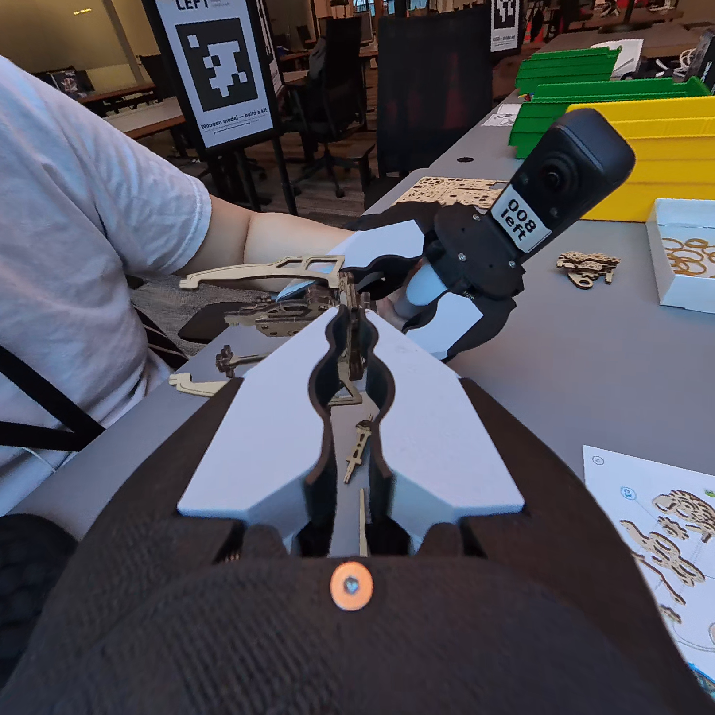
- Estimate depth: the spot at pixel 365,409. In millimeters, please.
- 292 mm
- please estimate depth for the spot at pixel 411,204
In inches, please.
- 8.8 in
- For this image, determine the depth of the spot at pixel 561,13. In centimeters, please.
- 332.2 cm
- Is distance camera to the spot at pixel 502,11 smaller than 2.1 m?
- yes
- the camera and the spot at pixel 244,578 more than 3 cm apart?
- yes
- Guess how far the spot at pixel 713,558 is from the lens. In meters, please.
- 0.192 m
